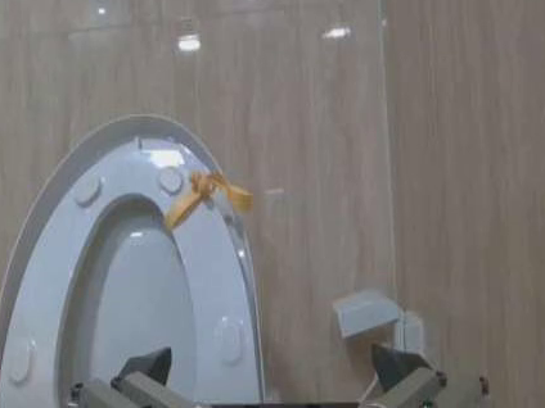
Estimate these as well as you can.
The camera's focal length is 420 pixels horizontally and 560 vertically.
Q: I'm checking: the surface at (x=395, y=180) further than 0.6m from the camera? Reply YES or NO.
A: YES
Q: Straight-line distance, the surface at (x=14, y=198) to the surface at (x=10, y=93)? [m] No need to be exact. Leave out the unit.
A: 0.18
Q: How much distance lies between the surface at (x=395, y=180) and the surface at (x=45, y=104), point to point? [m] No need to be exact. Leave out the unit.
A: 0.79
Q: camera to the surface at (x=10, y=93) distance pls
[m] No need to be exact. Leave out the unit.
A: 0.93
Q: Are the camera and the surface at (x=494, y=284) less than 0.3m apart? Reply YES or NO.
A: NO
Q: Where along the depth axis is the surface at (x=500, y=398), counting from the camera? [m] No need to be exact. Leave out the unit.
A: 0.54
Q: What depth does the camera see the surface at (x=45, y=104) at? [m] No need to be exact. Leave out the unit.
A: 0.93
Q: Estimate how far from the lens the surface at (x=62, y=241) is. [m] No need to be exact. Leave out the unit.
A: 0.61
